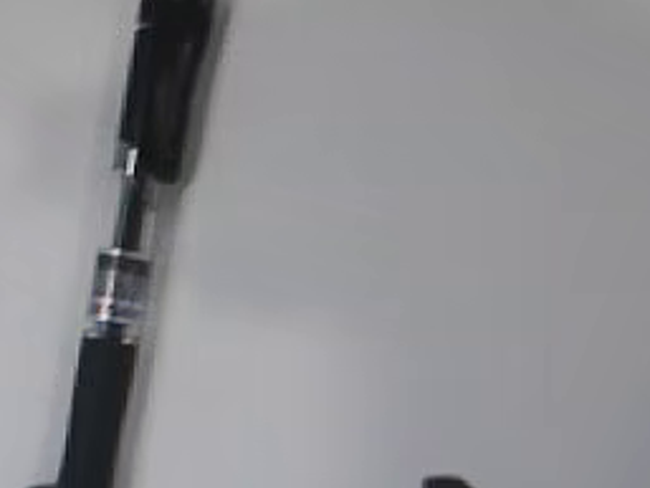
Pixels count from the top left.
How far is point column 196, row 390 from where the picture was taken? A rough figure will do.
261 mm
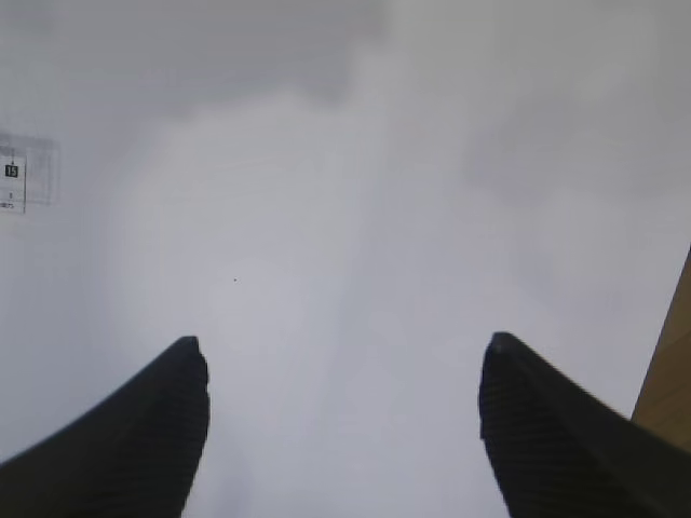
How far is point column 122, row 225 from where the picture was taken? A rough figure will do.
255 mm
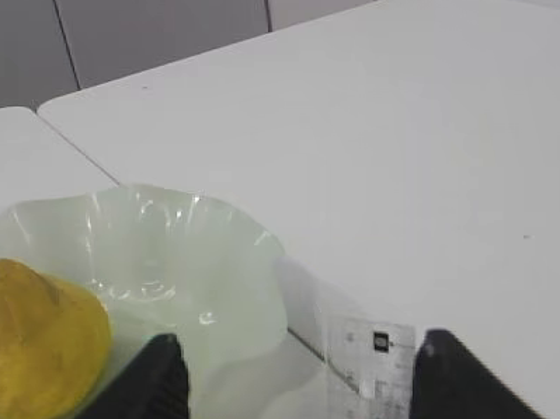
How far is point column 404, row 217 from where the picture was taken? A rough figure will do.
487 mm
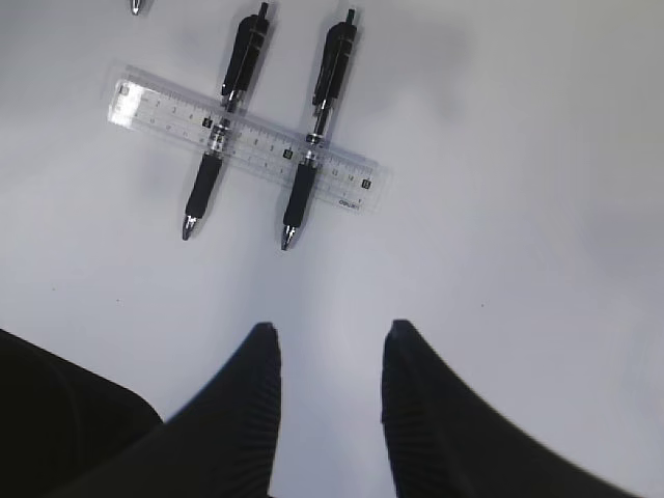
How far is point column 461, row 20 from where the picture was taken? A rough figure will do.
304 mm
